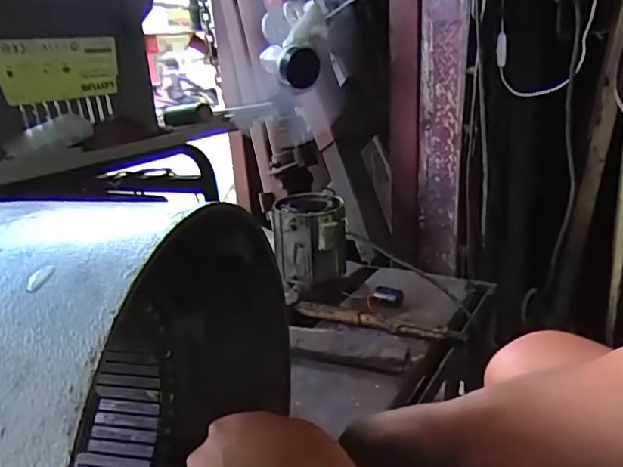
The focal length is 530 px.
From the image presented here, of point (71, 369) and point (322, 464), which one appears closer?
point (71, 369)

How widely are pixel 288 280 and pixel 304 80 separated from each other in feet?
1.275

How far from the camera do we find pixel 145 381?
0.437 m

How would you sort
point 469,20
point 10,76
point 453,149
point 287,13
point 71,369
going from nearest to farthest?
point 71,369 < point 10,76 < point 469,20 < point 453,149 < point 287,13

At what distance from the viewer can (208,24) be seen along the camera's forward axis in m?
1.521

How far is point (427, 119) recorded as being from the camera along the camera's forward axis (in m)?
1.034

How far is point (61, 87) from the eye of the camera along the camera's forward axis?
87.5 centimetres

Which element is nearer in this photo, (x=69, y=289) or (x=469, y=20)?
(x=69, y=289)

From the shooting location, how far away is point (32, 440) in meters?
0.200

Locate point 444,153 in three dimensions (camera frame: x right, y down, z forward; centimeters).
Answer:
(25.5, -15.3, 101.6)

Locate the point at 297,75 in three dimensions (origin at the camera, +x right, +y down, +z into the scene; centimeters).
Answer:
(-2.6, -29.7, 99.6)

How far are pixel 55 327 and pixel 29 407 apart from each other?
0.033 meters

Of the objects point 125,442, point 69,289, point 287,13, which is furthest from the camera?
point 287,13

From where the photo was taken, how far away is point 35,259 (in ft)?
0.839

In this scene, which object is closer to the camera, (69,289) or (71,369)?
(71,369)

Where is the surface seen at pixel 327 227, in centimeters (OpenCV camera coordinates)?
(2.6, -0.9, 86.2)

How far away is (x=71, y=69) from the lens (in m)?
0.877

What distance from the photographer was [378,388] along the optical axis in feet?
2.143

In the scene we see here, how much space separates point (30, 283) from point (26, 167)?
61.6cm

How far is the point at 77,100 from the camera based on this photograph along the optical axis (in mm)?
893

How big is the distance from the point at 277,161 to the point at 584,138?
0.699 metres

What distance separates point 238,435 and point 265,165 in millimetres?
971

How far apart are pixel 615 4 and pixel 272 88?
747mm
